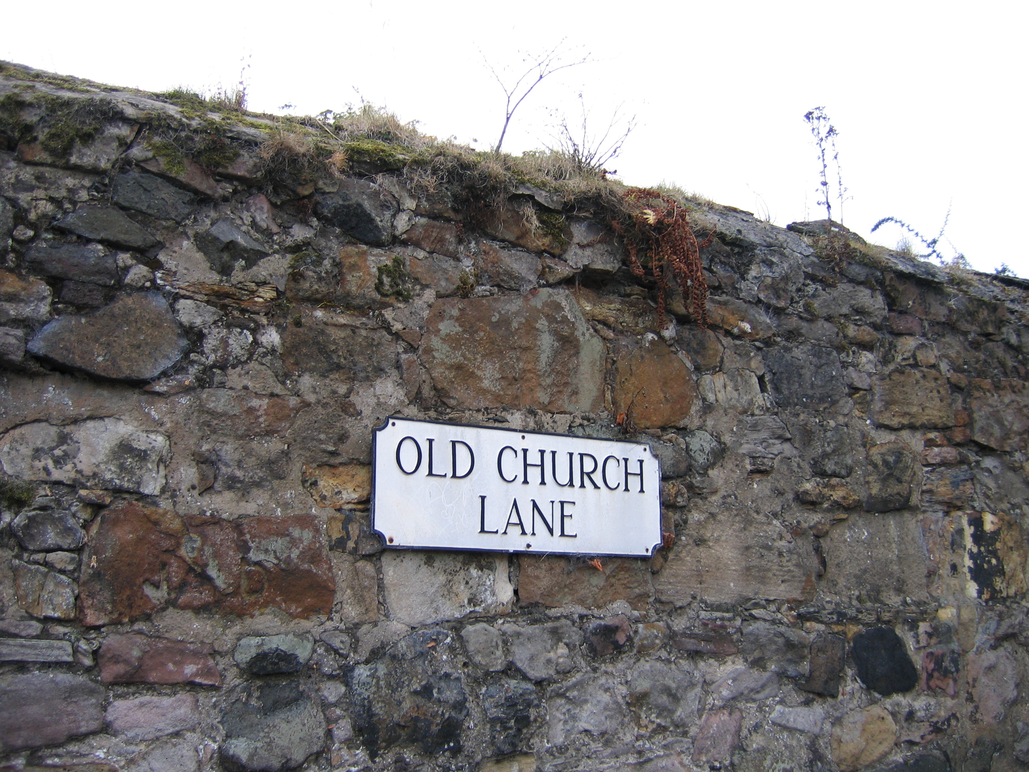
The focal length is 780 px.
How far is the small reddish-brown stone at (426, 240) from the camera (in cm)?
229.5
